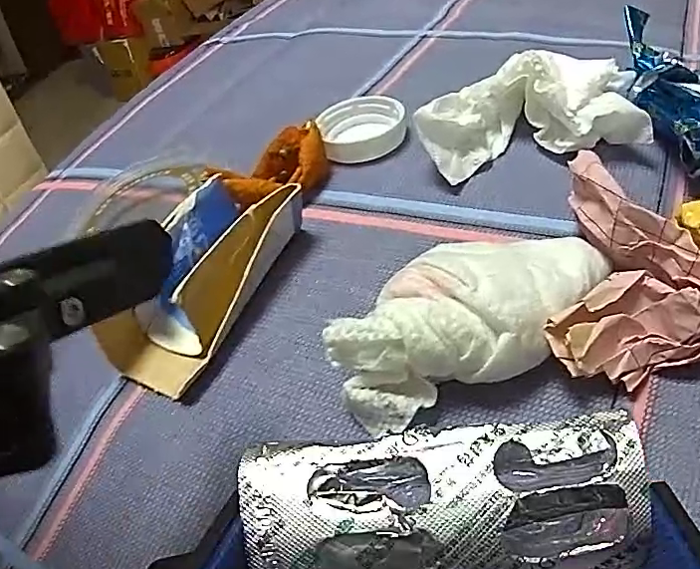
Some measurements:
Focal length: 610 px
closest to lens, pixel (x=442, y=163) or the silver foil blister pack @ (x=441, y=515) - The silver foil blister pack @ (x=441, y=515)
3D dist the silver foil blister pack @ (x=441, y=515) to pixel (x=84, y=117) - 280 cm
camera distance difference pixel (x=246, y=111) vs pixel (x=635, y=215) - 16 cm
camera range gap pixel (x=84, y=117) over the wadded white tissue @ (x=481, y=316) - 234 cm
nearer the camera, pixel (x=54, y=277) or pixel (x=514, y=32) - Pixel (x=54, y=277)
pixel (x=137, y=552) depth (from camera) - 15 cm
